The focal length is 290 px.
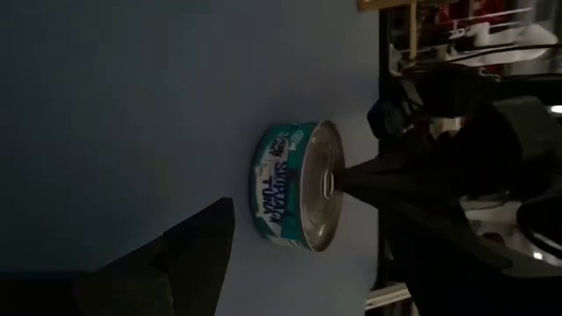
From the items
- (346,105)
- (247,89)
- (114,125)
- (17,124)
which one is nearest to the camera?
(17,124)

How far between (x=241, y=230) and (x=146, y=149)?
0.081 meters

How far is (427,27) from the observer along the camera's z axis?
2.546 metres

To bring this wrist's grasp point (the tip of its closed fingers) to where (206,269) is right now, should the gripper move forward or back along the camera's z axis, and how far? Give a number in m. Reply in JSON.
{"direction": "back", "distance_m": 0.030}

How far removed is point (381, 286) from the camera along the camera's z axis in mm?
554

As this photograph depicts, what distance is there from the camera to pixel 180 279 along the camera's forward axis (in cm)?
6.4

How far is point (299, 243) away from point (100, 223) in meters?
0.119

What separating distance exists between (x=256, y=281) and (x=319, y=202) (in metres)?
0.068

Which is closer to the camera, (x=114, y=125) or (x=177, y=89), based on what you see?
(x=114, y=125)

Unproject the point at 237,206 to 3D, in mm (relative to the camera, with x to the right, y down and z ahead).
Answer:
(-27, 28, 170)

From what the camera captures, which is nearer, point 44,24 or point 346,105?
point 44,24

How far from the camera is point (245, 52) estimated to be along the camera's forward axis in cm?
17.2

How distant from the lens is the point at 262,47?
18.7 cm

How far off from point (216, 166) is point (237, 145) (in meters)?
0.021

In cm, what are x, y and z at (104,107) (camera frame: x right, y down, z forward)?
(-6.4, -1.9, 10.1)

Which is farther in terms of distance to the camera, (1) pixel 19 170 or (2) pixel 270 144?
(2) pixel 270 144

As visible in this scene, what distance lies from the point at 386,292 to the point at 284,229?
0.450 metres

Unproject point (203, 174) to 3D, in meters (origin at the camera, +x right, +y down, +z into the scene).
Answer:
(-0.041, 0.007, 0.145)

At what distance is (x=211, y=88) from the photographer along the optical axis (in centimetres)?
14.7

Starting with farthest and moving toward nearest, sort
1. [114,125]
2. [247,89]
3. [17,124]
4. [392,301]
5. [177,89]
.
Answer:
[392,301] → [247,89] → [177,89] → [114,125] → [17,124]

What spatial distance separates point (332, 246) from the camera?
1.072 ft

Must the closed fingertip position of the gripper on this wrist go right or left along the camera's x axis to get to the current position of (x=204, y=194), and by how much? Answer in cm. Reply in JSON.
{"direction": "left", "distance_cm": 5.0}

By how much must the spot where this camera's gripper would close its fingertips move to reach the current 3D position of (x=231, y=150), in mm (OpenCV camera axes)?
(-40, -25, 54)

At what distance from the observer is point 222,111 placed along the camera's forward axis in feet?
0.510

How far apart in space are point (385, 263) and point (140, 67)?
24.04 inches

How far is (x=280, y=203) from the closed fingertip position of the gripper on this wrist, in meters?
0.069

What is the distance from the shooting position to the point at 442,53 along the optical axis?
2.216 m
